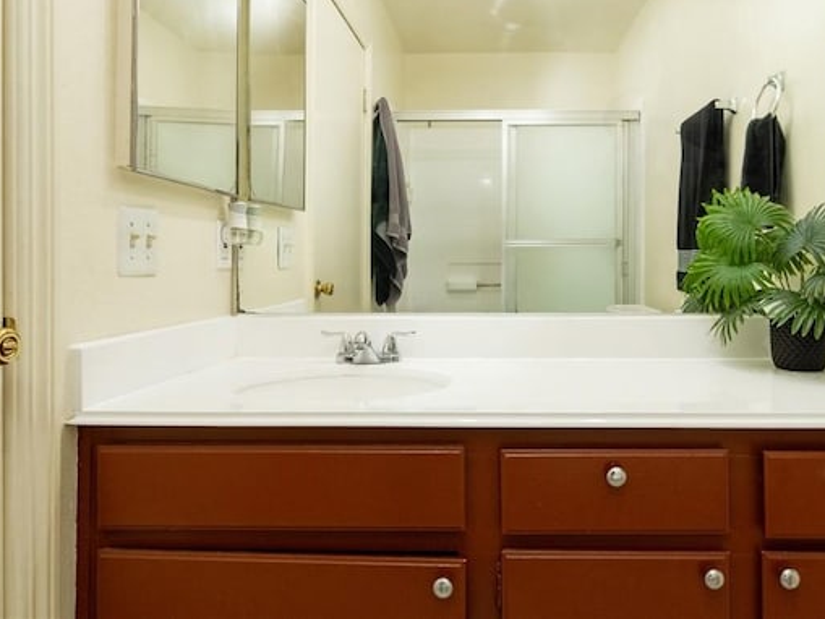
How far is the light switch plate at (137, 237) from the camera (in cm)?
95.0
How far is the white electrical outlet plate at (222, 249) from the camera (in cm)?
124.4
